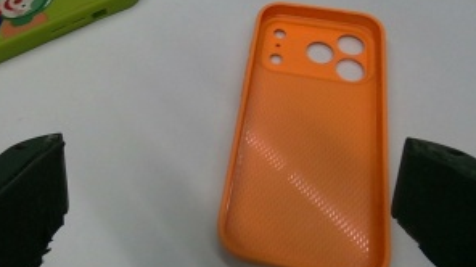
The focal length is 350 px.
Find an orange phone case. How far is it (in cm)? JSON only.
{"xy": [312, 139], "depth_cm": 18.5}
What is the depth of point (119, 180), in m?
0.18
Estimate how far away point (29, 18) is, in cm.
22.7
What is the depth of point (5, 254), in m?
0.06
